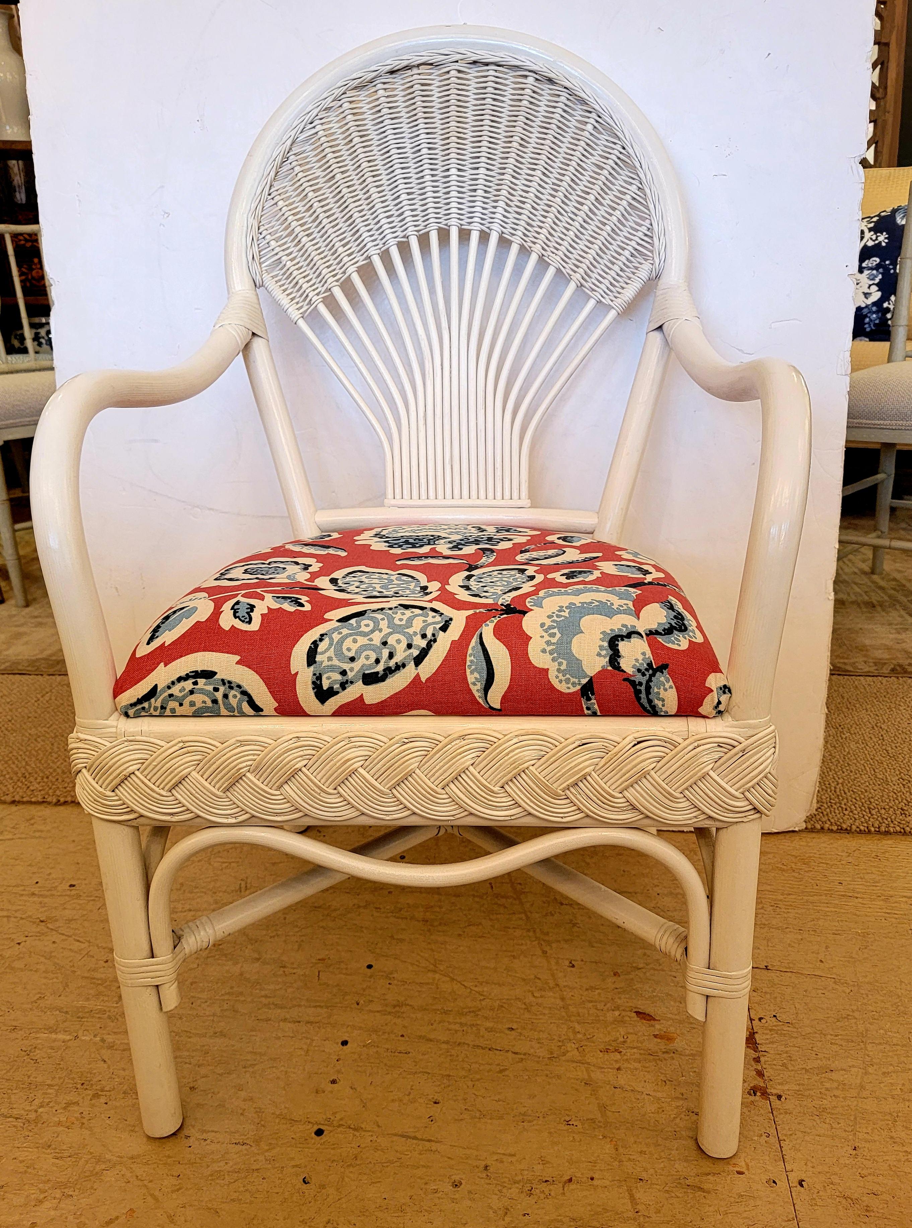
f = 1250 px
Prompt: Tell me the distance from the camera to the upholstered seat cushion at 430,632.
Response: about 0.99 metres

Prompt: Tell me: the rattan binding wrap at 428,776 or the woven wicker fan panel, which is nearer the camera?
Response: the rattan binding wrap

Prompt: Of the chair armrest at 767,502 and point 817,280, which sits deeper in the scene?
Response: point 817,280

Prompt: Between point 449,1019 and point 208,170, what's closest to the camera?
Response: point 449,1019

Prompt: distance from camera to point 29,880?
Response: about 1.54 metres

Prompt: How distant is point 449,1019 from the upholstered seat cushion at 430,632?
Response: about 0.49 metres

Prompt: What distance separates the rattan binding wrap at 428,776 from the chair armrest at 767,502?
Response: about 0.34 metres

